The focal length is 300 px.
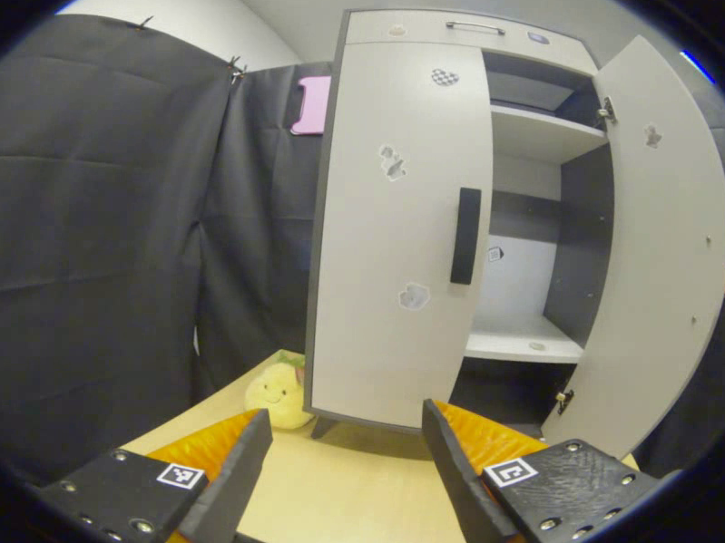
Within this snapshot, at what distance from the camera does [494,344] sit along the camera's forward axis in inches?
19.96

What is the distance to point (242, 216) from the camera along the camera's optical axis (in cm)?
101.1

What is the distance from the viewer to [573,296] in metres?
0.538

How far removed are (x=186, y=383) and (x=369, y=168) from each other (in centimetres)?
114.9

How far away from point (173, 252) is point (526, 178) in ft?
3.811

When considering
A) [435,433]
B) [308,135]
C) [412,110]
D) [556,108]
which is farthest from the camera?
[308,135]

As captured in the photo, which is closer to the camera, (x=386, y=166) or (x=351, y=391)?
(x=386, y=166)

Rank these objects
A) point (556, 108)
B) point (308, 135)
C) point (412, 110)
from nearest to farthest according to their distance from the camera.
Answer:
point (412, 110), point (556, 108), point (308, 135)

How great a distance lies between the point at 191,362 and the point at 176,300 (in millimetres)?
309

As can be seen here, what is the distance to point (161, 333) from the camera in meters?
0.852

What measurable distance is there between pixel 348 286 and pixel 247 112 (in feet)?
3.437

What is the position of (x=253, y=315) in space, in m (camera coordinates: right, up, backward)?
(-0.439, -0.207, -1.102)

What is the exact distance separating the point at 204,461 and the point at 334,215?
0.426m

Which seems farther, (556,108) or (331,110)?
(556,108)

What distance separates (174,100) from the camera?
726 mm

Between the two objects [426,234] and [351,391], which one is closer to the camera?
[426,234]

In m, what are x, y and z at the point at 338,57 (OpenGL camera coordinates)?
(-0.036, 0.461, -0.405)

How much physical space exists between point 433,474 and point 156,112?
145.9 centimetres

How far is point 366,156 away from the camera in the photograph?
0.432m

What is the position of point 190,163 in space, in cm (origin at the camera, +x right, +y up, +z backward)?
(-65.1, 46.8, -88.9)

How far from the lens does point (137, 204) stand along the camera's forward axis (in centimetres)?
70.8

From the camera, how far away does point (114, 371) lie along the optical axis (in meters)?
0.645

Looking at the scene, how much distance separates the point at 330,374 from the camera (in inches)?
20.30
